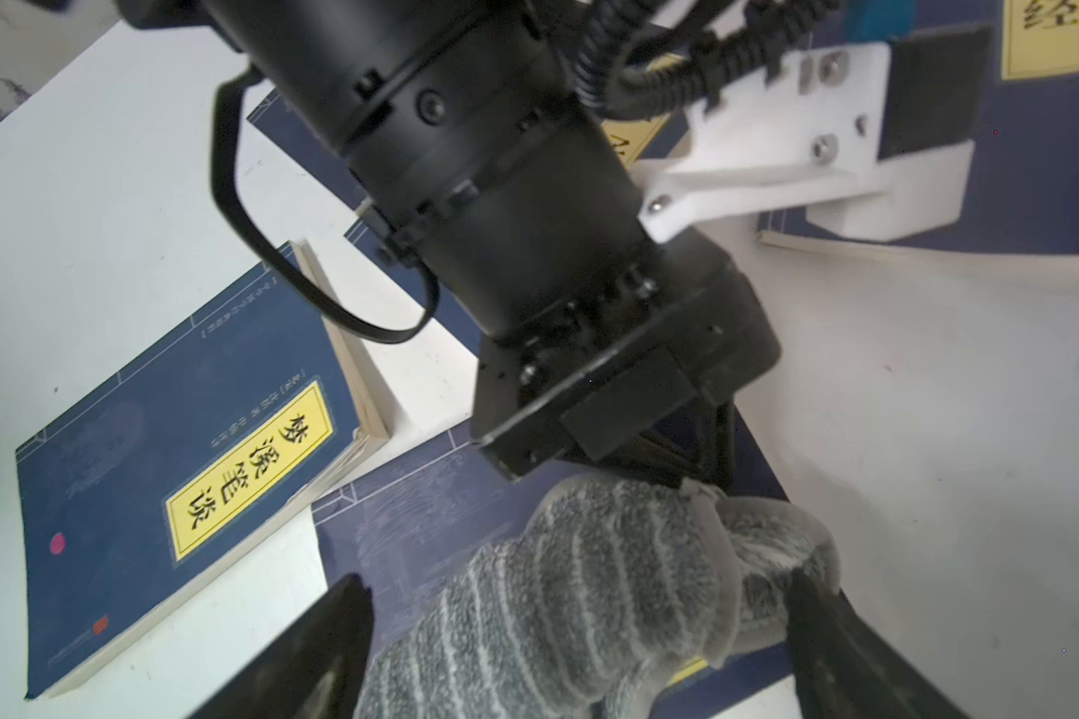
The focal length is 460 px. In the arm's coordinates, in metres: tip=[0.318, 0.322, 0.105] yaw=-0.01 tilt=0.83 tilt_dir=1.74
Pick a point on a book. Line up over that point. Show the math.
Book: at (210, 439)
Spot straight below the gripper: (580, 588)
Offset right in the image ~ -0.204 m
Offset up in the image ~ 0.050 m
Image right, in the arm's axes = (cos(yaw), sin(yaw)) = (cos(-0.01), sin(-0.01)) = (1.000, -0.010)
Image up, in the arm's axes = (-sin(yaw), cos(yaw)) = (0.010, 1.000)
Move = offset right * image right + offset up * image up = -0.204 * (1.000, -0.010) + 0.050 * (0.010, 1.000) = (-0.203, 0.052) m
Target = tip + move = (0.318, 0.322) + (-0.203, 0.052) = (0.115, 0.374) m
Length of the move = sqrt((-0.203)**2 + 0.052**2) = 0.210 m
Lined up before moving (within 0.02 m)? 0.210 >= 0.02, so no
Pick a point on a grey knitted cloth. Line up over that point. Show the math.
Grey knitted cloth: at (639, 579)
Spot straight below the gripper: (580, 588)
Offset right in the image ~ 0.016 m
Offset up in the image ~ 0.003 m
Image right, in the arm's axes = (cos(yaw), sin(yaw)) = (cos(-0.01), sin(-0.01)) = (1.000, -0.010)
Image up, in the arm's axes = (-sin(yaw), cos(yaw)) = (0.010, 1.000)
Move = offset right * image right + offset up * image up = 0.016 * (1.000, -0.010) + 0.003 * (0.010, 1.000) = (0.016, 0.003) m
Target = tip + move = (0.318, 0.322) + (0.016, 0.003) = (0.334, 0.325) m
Length of the move = sqrt(0.016**2 + 0.003**2) = 0.016 m
Lined up before moving (within 0.02 m)? 0.016 < 0.02, so yes
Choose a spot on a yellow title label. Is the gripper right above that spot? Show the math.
Yellow title label: at (274, 448)
Spot straight below the gripper: (580, 588)
Offset right in the image ~ -0.161 m
Offset up in the image ~ 0.044 m
Image right, in the arm's axes = (cos(yaw), sin(yaw)) = (cos(-0.01), sin(-0.01)) = (1.000, -0.010)
Image up, in the arm's axes = (-sin(yaw), cos(yaw)) = (0.010, 1.000)
Move = offset right * image right + offset up * image up = -0.161 * (1.000, -0.010) + 0.044 * (0.010, 1.000) = (-0.161, 0.046) m
Target = tip + move = (0.318, 0.322) + (-0.161, 0.046) = (0.157, 0.368) m
Length of the move = sqrt((-0.161)**2 + 0.046**2) = 0.167 m
Lined up (within 0.02 m)? 0.167 >= 0.02, so no
